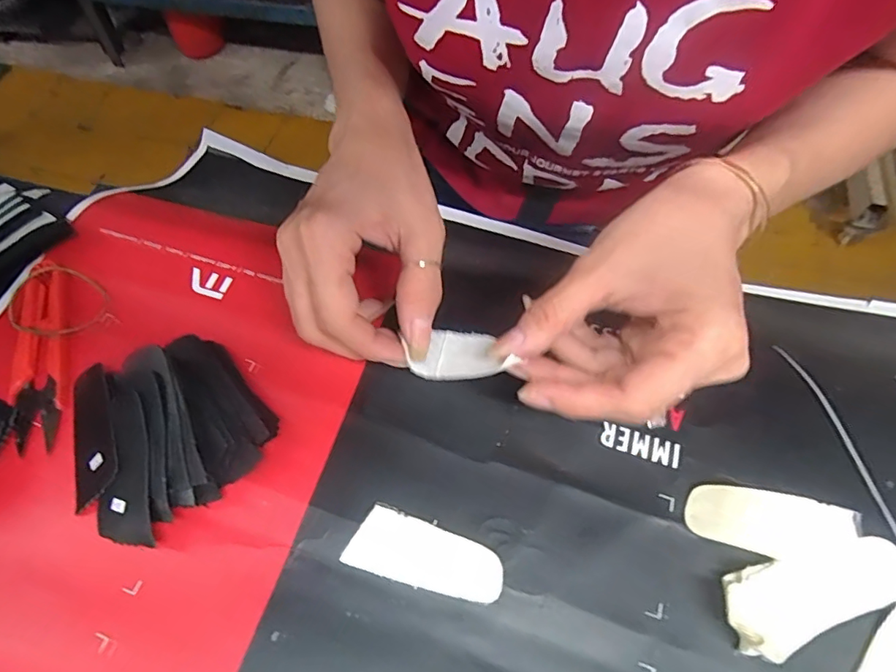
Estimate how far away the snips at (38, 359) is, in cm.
29.2
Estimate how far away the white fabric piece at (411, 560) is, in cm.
23.4
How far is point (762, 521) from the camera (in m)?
0.221
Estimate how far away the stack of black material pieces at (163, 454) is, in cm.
26.0
